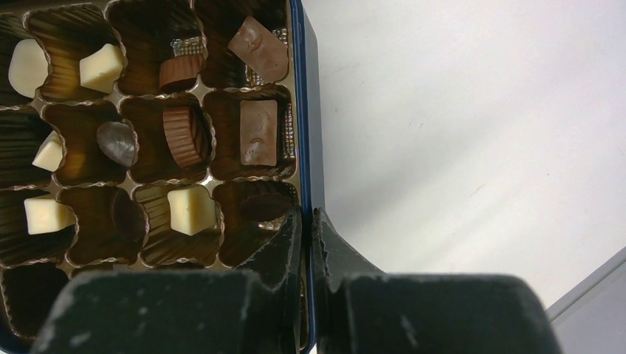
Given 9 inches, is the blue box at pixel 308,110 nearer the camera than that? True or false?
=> true
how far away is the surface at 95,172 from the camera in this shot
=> 6.8 inches
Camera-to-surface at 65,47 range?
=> 6.2 inches
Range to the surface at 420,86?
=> 10.8 inches
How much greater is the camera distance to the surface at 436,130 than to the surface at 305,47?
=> 6.0 inches
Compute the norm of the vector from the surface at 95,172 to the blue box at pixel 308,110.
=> 4.9 inches
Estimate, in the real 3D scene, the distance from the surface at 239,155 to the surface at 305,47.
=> 2.9 inches
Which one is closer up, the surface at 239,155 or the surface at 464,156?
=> the surface at 239,155
